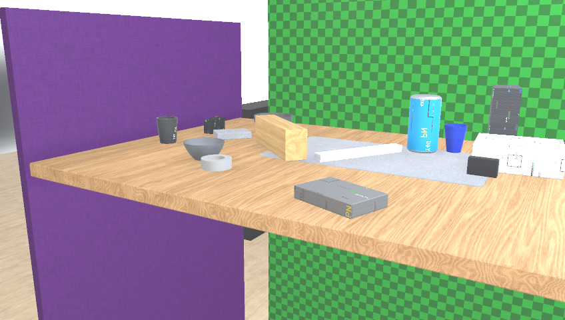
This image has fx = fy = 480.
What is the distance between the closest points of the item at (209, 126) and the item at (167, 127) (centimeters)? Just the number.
11.3
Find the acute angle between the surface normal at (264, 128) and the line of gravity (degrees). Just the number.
90
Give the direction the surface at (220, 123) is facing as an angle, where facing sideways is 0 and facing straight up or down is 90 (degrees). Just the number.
0
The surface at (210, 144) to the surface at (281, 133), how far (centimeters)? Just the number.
16.1
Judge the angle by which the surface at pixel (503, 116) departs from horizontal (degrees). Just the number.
90
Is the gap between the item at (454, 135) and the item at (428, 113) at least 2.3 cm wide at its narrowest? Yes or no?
no
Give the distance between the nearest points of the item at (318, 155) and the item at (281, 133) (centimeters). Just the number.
1.4
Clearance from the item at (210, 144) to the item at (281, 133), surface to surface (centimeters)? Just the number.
10.5
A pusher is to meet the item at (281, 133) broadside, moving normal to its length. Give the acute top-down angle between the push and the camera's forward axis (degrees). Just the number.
70
